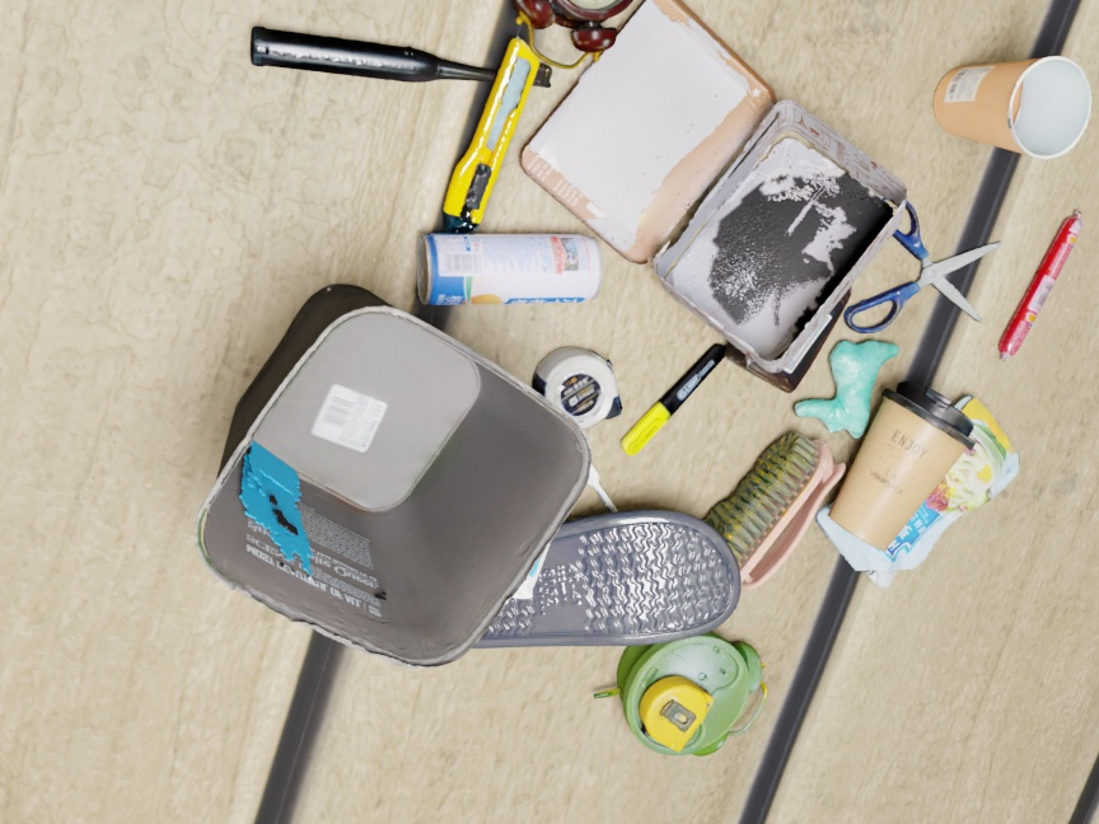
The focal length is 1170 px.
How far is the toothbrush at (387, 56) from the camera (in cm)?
83.0
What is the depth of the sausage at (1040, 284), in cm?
109.1
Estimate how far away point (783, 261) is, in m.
0.965
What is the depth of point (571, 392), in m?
0.925
